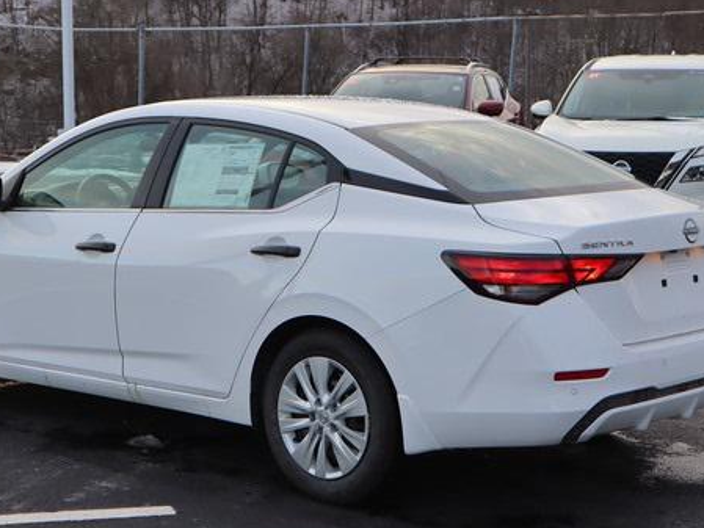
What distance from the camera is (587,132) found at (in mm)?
10539

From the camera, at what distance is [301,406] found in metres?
4.77

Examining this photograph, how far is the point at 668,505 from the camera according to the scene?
482 cm

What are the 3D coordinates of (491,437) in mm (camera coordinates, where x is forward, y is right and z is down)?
(4377, 487, 609)

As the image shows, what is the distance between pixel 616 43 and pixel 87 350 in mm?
20756

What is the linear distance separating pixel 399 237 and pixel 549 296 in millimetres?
599

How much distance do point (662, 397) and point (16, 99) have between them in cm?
7880

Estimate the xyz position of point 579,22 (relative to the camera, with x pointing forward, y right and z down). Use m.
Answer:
(19.47, 3.52, -3.74)

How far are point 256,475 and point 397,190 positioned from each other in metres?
1.36

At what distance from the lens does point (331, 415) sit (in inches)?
185

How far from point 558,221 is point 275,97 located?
5.76 feet

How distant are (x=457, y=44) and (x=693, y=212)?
27164 millimetres

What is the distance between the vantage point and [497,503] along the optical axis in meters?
4.83

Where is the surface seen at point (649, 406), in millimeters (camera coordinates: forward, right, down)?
(4428, 1048, 503)

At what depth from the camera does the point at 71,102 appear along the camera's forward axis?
1895 cm

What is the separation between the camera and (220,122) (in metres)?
5.30

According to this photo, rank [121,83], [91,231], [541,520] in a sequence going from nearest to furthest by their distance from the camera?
[541,520], [91,231], [121,83]

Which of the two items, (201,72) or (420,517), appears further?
(201,72)

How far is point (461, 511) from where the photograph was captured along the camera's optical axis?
15.5 ft

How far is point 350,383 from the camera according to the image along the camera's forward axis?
4634mm

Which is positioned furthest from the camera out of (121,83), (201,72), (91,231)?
(121,83)

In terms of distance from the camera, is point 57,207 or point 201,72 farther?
point 201,72
